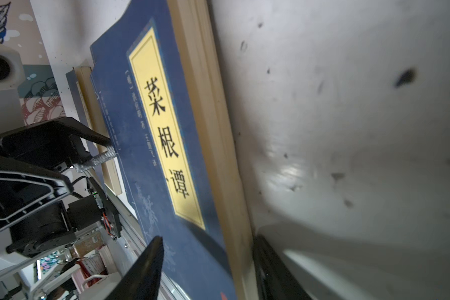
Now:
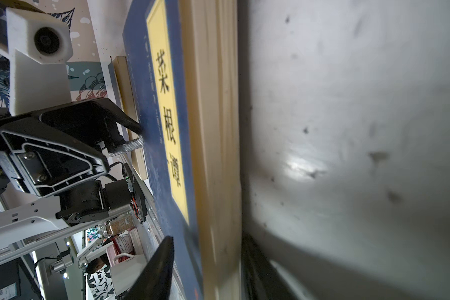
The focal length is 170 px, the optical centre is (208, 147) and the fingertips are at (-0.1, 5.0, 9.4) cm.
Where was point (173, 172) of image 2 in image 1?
[176, 185]
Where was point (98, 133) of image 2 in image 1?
[62, 152]
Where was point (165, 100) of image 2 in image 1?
[160, 120]
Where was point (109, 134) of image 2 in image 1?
[75, 152]
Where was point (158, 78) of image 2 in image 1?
[149, 103]
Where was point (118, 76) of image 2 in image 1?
[83, 88]
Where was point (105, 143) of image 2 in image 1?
[67, 163]
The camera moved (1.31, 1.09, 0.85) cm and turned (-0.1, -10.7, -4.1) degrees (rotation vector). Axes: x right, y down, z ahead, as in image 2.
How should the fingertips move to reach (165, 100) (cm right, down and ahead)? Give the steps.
Same point in image 1: (160, 120)
Lens distortion: small
With the camera's turn undone = (160, 120) rotated by (0.1, 10.7, 4.1) degrees = (195, 118)
Disparity in x = 195 - 165 = 30 px
Pixels from centre = 195 - 208 = -13 px
Depth = (focal length * move right - pixels from centre * move ahead) / disparity = (170 * 1.31 - (-13) * 0.85) / 30 = (222.7 - (-11.05)) / 30 = 233.75 / 30 = 7.8 cm
Right of the camera ~ -1.9 cm
Down from the camera ~ -2.0 cm
Offset = (right, down, depth) - fingertips = (-1.9, -2.0, 7.8) - (-0.1, 5.0, 9.4) = (-1.8, -7.0, -1.6) cm
Between the fingers? no
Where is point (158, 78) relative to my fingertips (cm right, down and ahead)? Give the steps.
Same point in image 1: (149, 103)
Lens distortion: small
With the camera's turn undone = (149, 103) rotated by (0.1, 10.7, 4.1) degrees = (186, 102)
Disparity in x = 186 - 158 = 28 px
Pixels from centre = 186 - 208 = -22 px
Depth = (focal length * move right - pixels from centre * move ahead) / disparity = (170 * 1.31 - (-22) * 0.85) / 28 = (222.7 - (-18.7)) / 28 = 241.4 / 28 = 8.6 cm
Right of the camera ~ -2.5 cm
Down from the camera ~ -3.3 cm
Offset = (right, down, depth) - fingertips = (-2.5, -3.3, 8.6) - (-0.1, 5.0, 9.4) = (-2.4, -8.3, -0.8) cm
Between the fingers? no
